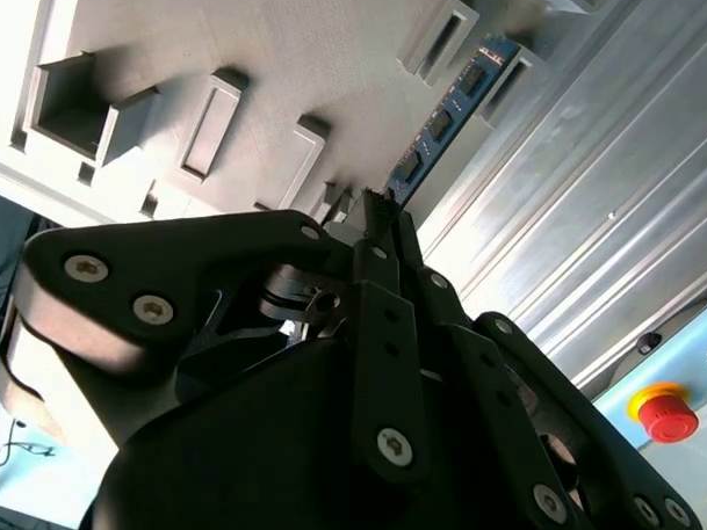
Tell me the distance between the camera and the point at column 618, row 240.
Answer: Approx. 10.8 inches
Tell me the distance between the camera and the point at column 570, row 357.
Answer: Approx. 12.8 inches
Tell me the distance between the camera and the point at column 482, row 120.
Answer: Approx. 9.2 inches
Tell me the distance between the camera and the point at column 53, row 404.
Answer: Approx. 3.1 inches
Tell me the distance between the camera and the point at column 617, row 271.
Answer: Approx. 11.3 inches
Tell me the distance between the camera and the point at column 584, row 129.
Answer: Approx. 9.5 inches
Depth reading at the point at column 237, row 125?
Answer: Approx. 9.4 inches
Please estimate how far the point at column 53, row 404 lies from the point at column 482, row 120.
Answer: Approx. 8.6 inches
